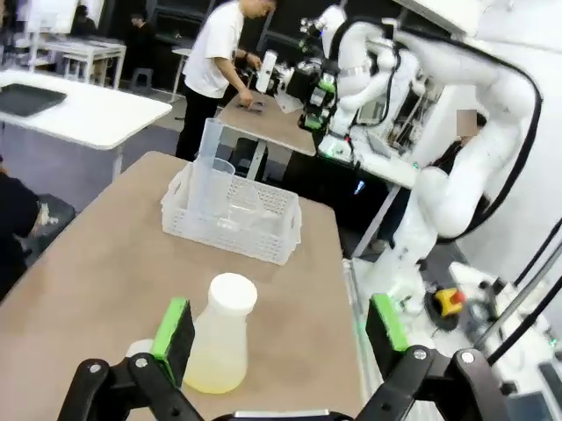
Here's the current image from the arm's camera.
How far away from the viewer does the spot at 80,233 sit? In m, please. Round it.
Answer:
From the look of it, the spot at 80,233 is 0.5 metres from the camera.
Check if the spot at 302,13 is closer to camera than the spot at 58,29.
Answer:
nope
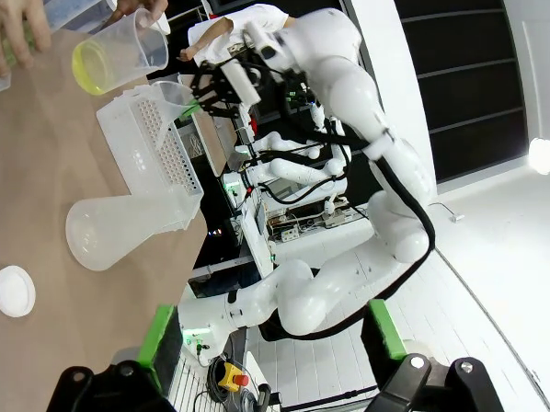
How far away from the viewer does the spot at 391,54 sit? In m, please. Round it.
Answer:
From the look of it, the spot at 391,54 is 3.9 metres from the camera.
Check if the spot at 202,113 is closer to camera than the spot at 372,64.
Answer:
yep
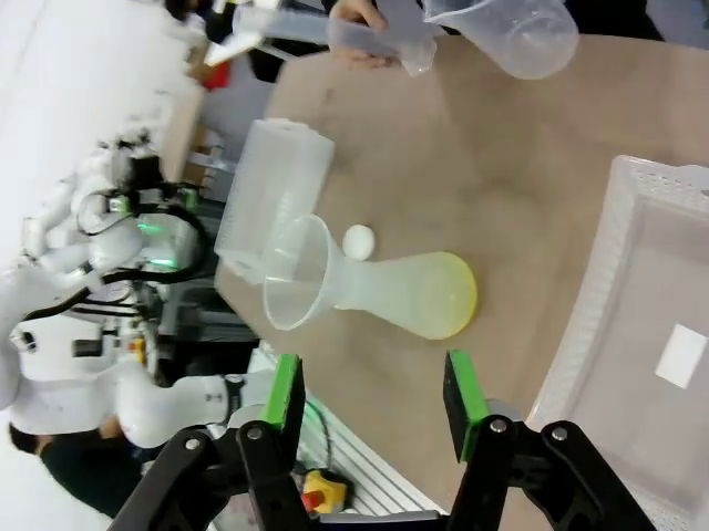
How far away from the viewer does the spot at 627,75 sit? In m, please. Round it.
Answer:
From the look of it, the spot at 627,75 is 0.3 metres from the camera.
Check if the spot at 100,415 is closer to camera than the spot at 626,277.
Answer:
nope
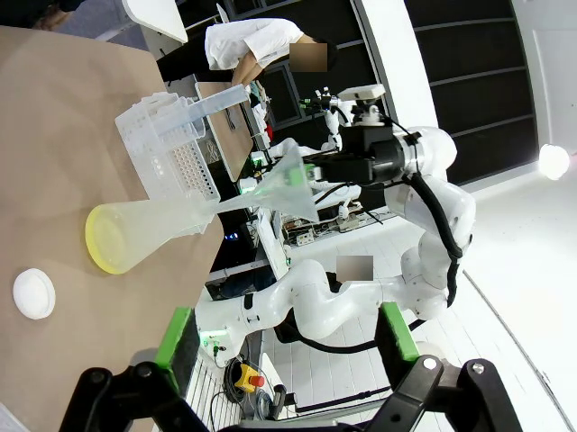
How far away from the viewer does the spot at 559,310 sit? In m, please. Round it.
Answer:
From the look of it, the spot at 559,310 is 2.2 metres from the camera.
Check if the spot at 217,293 is closer to camera than the spot at 407,107.
Answer:
yep
